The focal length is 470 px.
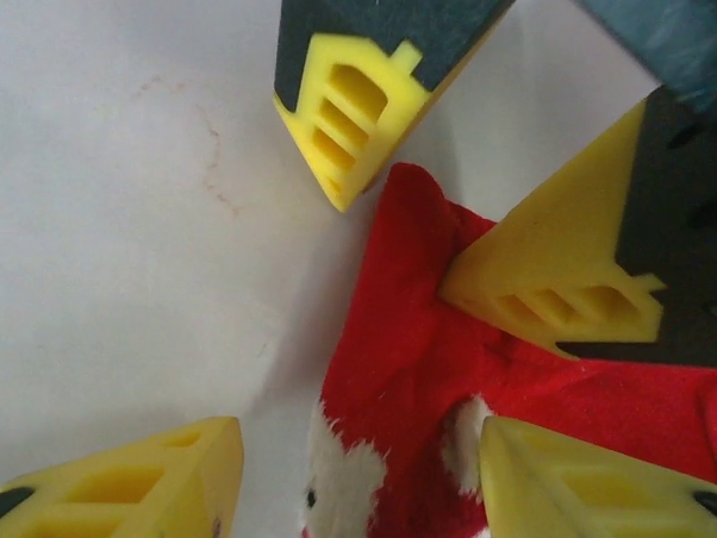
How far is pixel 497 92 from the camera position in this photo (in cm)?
15.7

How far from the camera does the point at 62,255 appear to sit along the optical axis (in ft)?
0.310

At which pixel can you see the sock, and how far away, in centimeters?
(417, 333), 11.2 centimeters

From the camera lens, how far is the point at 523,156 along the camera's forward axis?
6.22 inches

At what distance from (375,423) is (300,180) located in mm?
62

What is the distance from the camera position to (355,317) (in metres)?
0.108

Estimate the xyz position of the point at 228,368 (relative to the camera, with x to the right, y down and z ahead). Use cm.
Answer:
(-2.9, 2.2, 10.5)

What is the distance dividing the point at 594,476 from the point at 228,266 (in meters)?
0.083

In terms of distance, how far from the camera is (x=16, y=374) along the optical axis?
88 mm

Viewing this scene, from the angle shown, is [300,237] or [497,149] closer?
[300,237]

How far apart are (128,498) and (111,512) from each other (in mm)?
16

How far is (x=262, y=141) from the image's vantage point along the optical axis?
117mm

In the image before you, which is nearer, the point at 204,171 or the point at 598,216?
the point at 598,216

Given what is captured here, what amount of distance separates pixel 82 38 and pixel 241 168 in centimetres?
4.3

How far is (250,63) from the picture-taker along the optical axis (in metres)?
0.120

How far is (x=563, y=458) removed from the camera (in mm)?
73

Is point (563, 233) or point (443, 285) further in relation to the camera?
point (443, 285)

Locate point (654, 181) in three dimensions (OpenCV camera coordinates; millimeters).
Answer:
(43, -13, 68)
